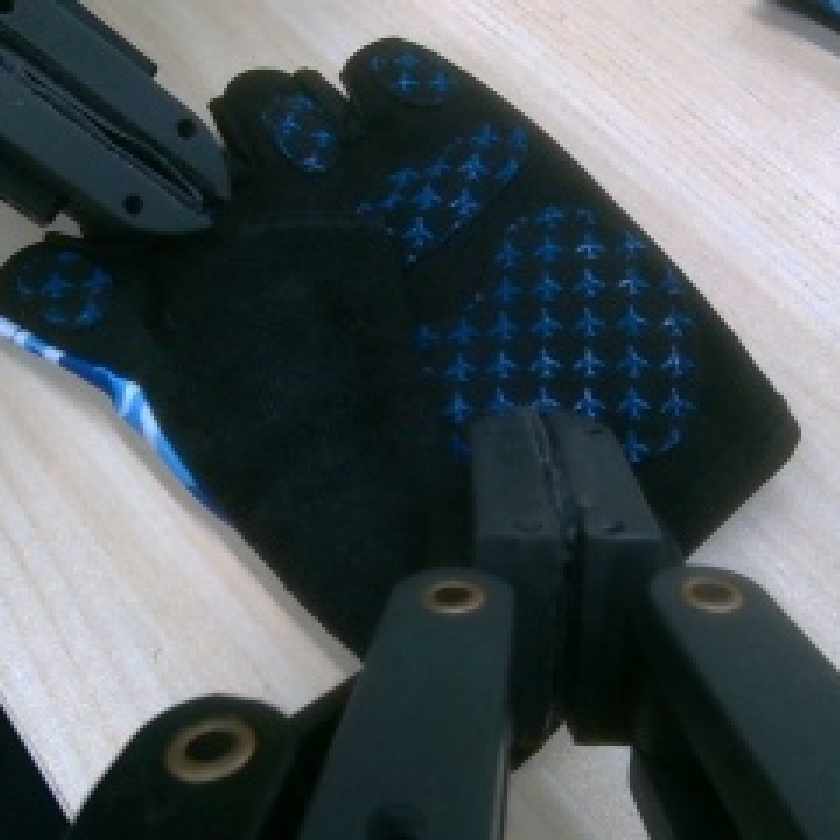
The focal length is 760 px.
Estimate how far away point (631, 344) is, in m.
0.117
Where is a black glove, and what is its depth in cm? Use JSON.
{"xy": [421, 288], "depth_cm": 12.3}
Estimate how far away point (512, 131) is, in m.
0.133
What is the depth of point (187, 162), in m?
0.122
